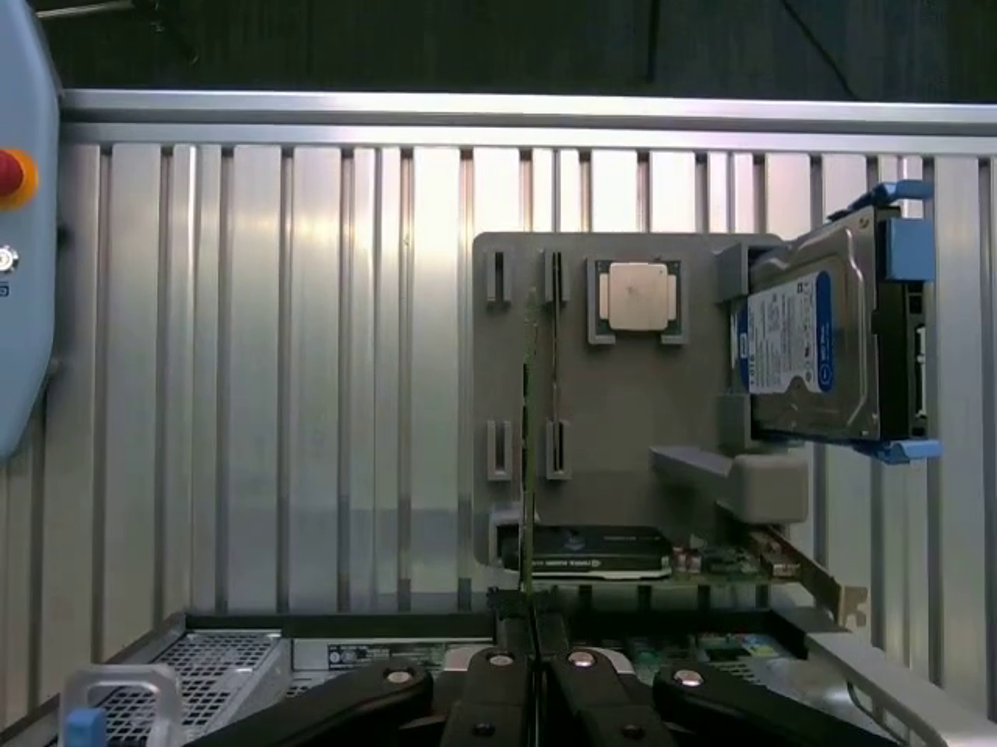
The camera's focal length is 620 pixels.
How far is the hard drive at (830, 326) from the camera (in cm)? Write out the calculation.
True size ≈ 10.5 cm
Edges: (827, 440), (834, 219)
Size in the image = √((834 - 827)² + (440 - 219)²) = 221 px
Depth = focal length × true size / size in the image = 620 × 10.5 / 221 = 29.5 cm
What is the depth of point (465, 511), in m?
0.40
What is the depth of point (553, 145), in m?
0.41
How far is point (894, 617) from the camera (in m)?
0.41
